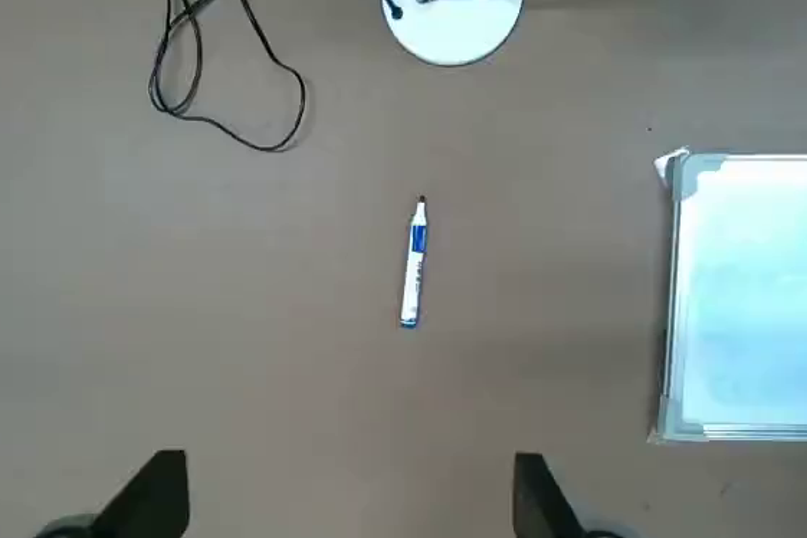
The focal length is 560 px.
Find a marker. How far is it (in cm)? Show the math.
Location: (417, 225)
Opposite edges: (408, 327), (422, 195)
Apparent size = sqrt((422 - 408)^2 + (327 - 195)^2) = 133 px
Real size: about 13.8 cm
Distance from the camera = focal length * real size / apparent size = 560 * 13.8 / 133 = 58.1 cm
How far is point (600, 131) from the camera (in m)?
0.566
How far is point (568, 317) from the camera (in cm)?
58.6
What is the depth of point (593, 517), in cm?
60.6
